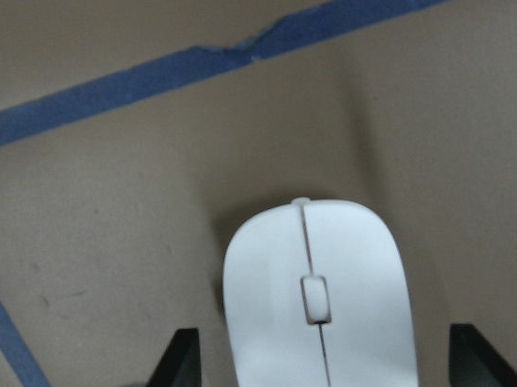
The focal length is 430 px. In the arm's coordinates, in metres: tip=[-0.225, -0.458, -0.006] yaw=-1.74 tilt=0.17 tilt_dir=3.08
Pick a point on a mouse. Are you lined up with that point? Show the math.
Mouse: pixel (318, 307)
Spot straight below the gripper: (323, 340)
Offset right in the image ≈ -0.003 m
Offset up in the image ≈ 0.026 m
Image right, in the arm's axes = (cos(yaw), sin(yaw)) = (cos(-1.74), sin(-1.74)) = (-0.168, -0.986)
Image up, in the arm's axes = (-sin(yaw), cos(yaw)) = (0.986, -0.168)
Move = offset right × image right + offset up × image up = -0.003 × (-0.168, -0.986) + 0.026 × (0.986, -0.168) = (0.026, -0.001) m
Goal = tip + move = (-0.225, -0.458) + (0.026, -0.001) = (-0.199, -0.459) m
Distance to move = √(0.026² + (-0.001)²) = 0.026 m
Lined up (within 0.02 m)? 0.026 ≥ 0.02, so no
